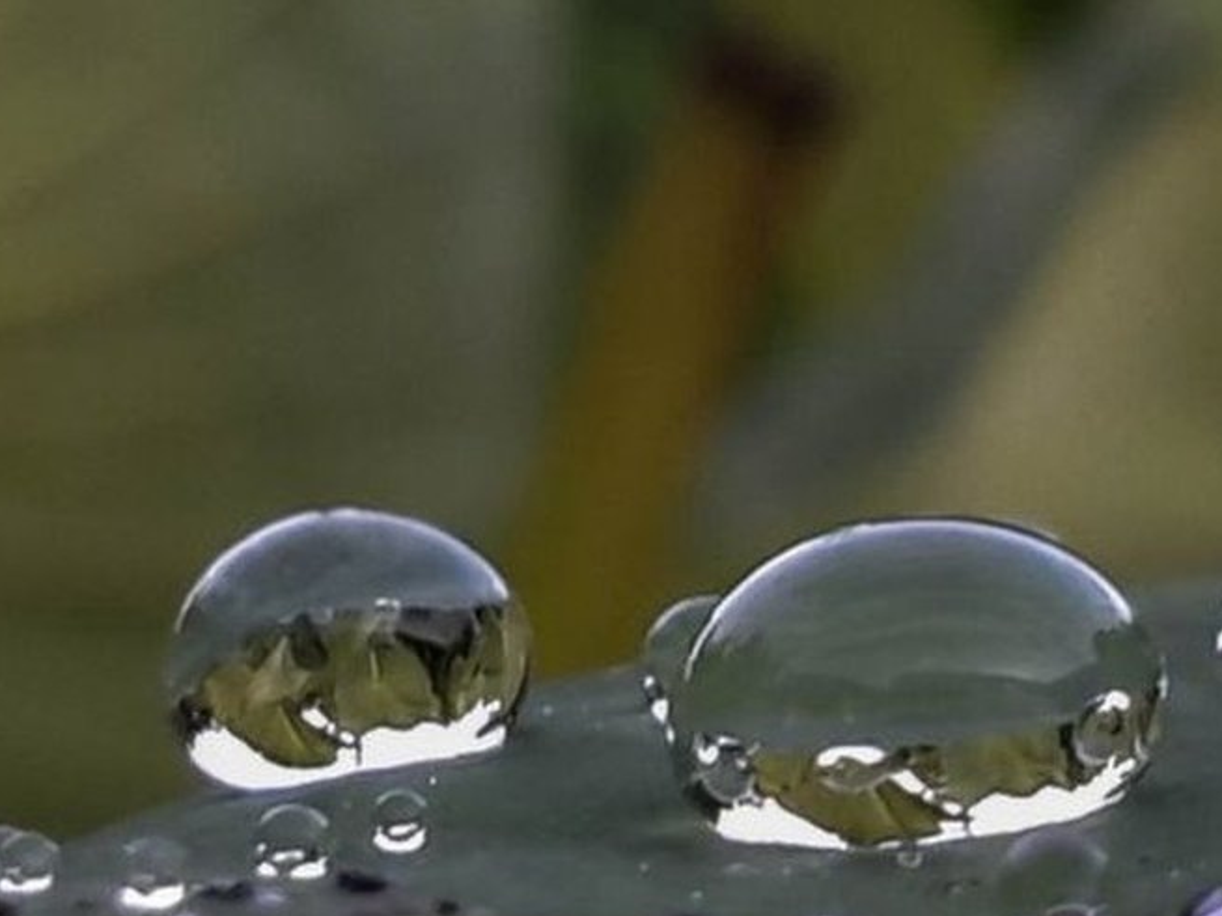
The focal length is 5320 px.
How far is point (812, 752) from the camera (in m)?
0.056
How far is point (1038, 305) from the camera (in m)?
0.168
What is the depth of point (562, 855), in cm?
5.6
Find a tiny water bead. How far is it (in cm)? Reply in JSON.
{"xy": [915, 691], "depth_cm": 5.6}
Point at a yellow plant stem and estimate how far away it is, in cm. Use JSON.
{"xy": [661, 353], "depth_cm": 14.4}
